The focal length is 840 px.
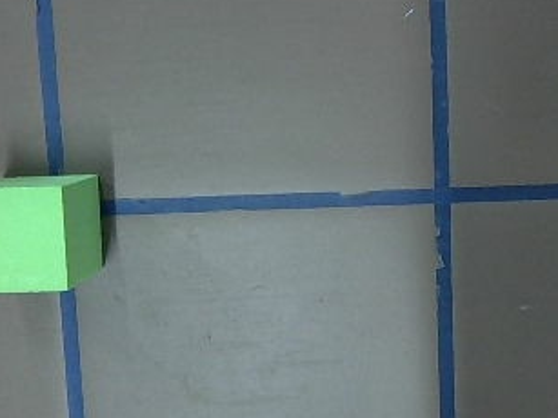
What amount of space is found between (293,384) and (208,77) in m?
0.201

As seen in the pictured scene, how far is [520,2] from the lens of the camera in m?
0.497

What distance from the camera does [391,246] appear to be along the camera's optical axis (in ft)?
1.724

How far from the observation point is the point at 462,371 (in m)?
0.530

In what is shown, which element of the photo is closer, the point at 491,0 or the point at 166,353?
the point at 491,0

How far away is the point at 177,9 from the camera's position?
1.717 ft

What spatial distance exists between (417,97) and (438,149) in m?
0.035

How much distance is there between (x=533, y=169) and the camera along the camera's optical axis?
50.9 cm

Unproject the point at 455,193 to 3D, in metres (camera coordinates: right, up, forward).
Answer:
(0.110, 0.010, 0.516)

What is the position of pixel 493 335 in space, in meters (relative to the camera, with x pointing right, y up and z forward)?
(0.136, -0.080, 0.525)

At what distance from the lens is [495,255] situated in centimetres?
51.8

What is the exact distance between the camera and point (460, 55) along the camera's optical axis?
0.506 m

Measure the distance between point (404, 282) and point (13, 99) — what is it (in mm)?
268

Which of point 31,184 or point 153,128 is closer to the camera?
point 31,184

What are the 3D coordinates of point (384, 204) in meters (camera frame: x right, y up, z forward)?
(0.066, 0.003, 0.523)

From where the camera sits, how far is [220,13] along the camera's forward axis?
52.1cm

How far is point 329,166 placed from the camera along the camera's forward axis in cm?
52.4

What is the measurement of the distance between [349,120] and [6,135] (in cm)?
21.3

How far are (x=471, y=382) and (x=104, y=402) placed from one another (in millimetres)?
236

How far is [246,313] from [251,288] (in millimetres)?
17
